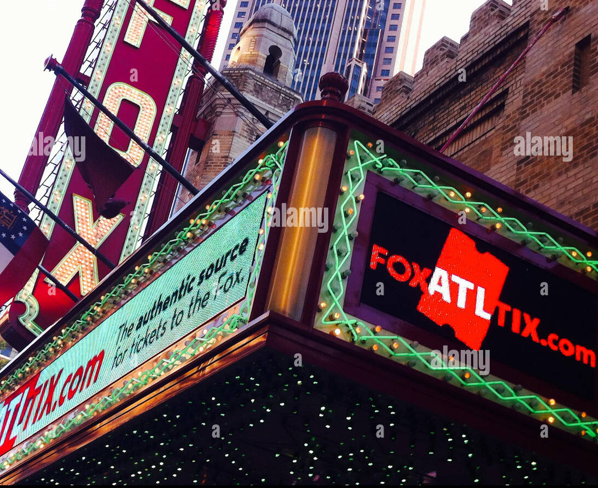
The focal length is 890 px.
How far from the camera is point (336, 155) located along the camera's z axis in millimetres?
7785

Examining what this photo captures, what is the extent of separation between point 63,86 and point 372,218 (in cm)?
1302

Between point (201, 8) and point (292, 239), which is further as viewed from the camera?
point (201, 8)

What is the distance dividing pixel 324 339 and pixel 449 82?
345 inches

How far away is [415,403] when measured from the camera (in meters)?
7.20

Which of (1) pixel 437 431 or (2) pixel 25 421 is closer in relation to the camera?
(1) pixel 437 431

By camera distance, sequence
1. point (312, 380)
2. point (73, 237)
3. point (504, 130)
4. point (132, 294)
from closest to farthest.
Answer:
point (312, 380) < point (132, 294) < point (504, 130) < point (73, 237)

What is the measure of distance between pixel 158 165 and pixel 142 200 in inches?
41.7

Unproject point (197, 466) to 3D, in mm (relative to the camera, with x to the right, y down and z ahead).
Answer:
(-1114, 2450, 9821)

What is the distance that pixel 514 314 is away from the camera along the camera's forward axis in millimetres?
8243

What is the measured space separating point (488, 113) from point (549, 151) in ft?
7.11

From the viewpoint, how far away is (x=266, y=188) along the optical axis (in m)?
8.25

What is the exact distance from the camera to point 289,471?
9368 mm

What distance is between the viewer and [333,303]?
7.19 metres

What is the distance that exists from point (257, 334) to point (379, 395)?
114 cm

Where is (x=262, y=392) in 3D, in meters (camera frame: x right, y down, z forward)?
(-0.30, 1.24, 7.46)

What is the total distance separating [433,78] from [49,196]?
7.73 m

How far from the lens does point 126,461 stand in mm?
10047

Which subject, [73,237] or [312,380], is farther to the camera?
[73,237]

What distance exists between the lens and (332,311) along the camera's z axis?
23.5 ft

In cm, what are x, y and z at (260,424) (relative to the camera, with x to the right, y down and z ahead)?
(-36, 166, 822)

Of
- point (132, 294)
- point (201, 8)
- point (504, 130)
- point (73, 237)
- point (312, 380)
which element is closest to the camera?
point (312, 380)

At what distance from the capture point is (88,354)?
37.5 feet
